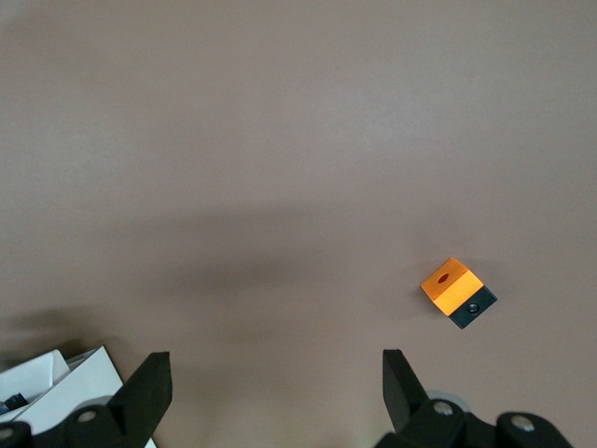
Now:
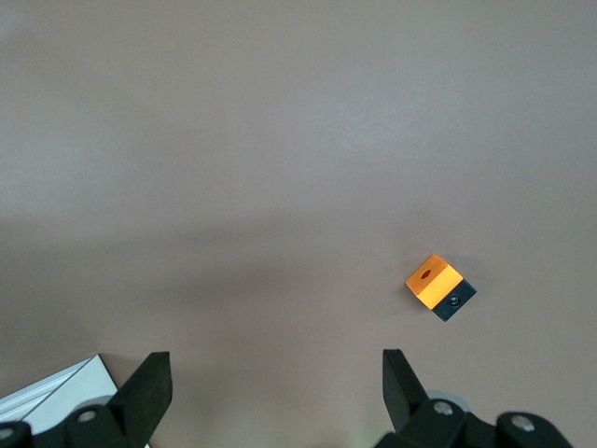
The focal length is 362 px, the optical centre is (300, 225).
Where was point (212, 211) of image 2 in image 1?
[222, 204]
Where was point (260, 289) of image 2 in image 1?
[269, 287]
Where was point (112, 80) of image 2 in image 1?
[123, 65]
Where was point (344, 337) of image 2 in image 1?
[355, 339]
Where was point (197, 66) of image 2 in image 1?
[211, 52]
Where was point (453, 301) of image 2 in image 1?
[472, 307]
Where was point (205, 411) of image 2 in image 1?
[209, 408]
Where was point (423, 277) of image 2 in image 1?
[440, 281]
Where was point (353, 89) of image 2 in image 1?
[374, 80]
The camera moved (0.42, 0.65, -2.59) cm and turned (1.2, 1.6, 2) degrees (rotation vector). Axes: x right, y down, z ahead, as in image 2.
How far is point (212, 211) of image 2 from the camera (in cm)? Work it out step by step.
Same point in image 1: (222, 204)
Lens distortion: small
Without the rotation = (222, 204) rotated by (-1.2, -1.6, -2) degrees = (211, 214)
Disparity in y = 214 - 211 = 3 px, too small to triangulate
Depth ≈ 62.8 cm
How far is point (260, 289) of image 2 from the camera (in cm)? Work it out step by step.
Same point in image 1: (269, 287)
Lens distortion: small
Without the rotation = (269, 287) rotated by (-1.2, -1.6, -2) degrees = (261, 296)
Disparity in y = 296 - 289 = 7 px, too small to triangulate
Depth ≈ 64.8 cm
